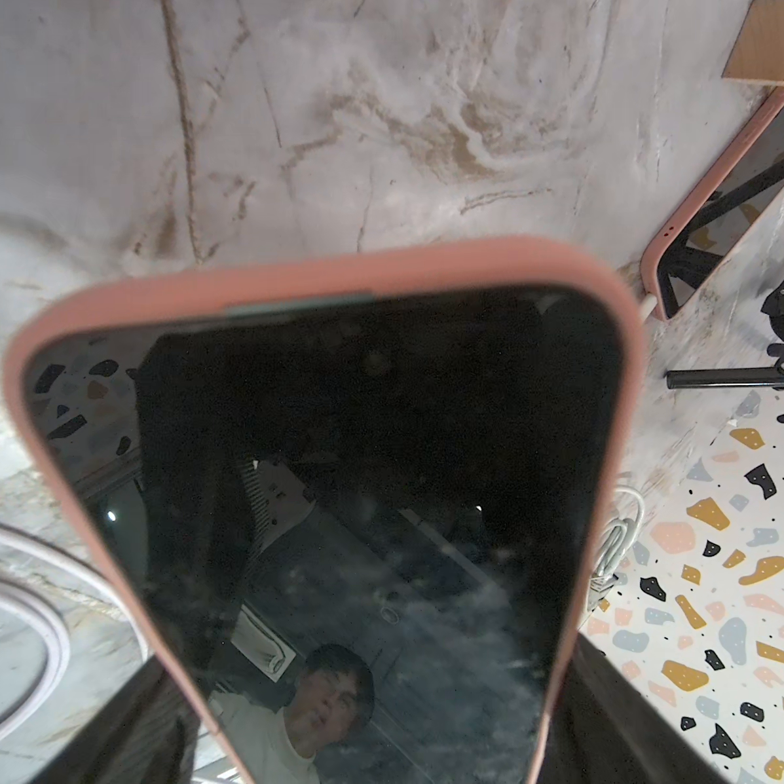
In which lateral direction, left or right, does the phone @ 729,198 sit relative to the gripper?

right

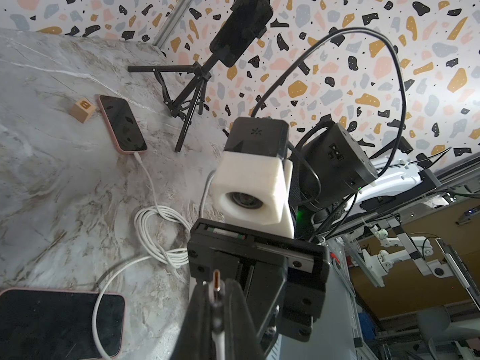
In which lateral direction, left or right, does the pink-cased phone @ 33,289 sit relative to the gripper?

left

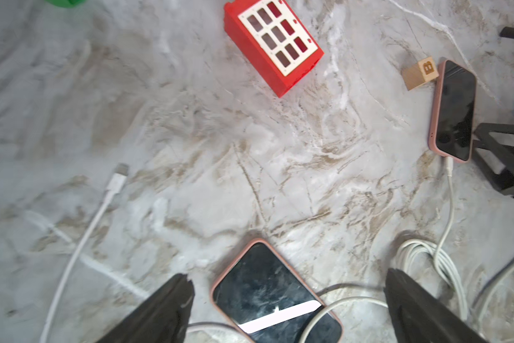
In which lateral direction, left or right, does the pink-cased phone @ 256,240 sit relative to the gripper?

left

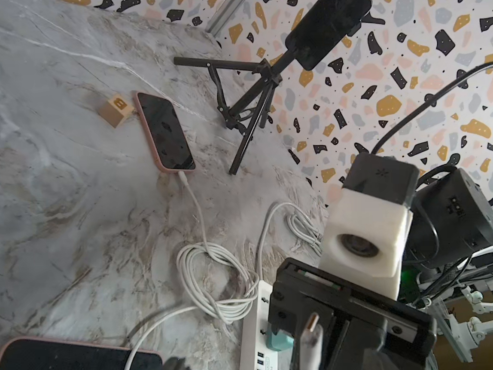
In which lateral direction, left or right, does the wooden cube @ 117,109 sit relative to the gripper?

left

